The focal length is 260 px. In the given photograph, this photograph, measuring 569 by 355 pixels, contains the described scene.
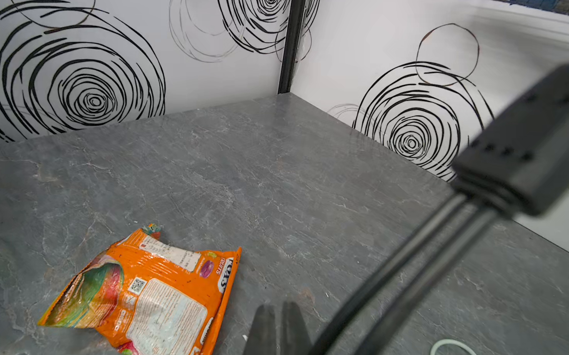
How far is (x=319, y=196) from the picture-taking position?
454 mm

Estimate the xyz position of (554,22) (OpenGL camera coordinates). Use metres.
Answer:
(0.445, 0.242, -0.433)

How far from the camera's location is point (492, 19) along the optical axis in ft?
1.597

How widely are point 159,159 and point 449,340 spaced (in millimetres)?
480

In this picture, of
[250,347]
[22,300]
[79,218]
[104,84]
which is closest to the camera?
[250,347]

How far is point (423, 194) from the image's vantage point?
51.8cm

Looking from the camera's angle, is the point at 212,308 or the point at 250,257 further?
the point at 250,257

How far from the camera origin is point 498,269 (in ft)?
1.316

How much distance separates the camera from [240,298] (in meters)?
0.293

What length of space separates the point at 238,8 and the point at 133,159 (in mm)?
450

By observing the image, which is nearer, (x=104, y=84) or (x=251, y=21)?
(x=104, y=84)

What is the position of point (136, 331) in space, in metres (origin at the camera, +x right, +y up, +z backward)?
(-0.135, -0.131, -0.233)

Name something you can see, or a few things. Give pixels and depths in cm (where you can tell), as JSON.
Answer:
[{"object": "orange candy bag", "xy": [150, 299], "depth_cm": 22.8}, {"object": "inline block", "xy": [549, 140]}]

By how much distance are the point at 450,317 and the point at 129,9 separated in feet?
2.340

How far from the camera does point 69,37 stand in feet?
1.476

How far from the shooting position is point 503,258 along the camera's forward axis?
1.385ft

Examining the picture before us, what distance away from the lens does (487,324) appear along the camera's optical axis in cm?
33.0

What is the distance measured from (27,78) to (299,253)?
21.81 inches
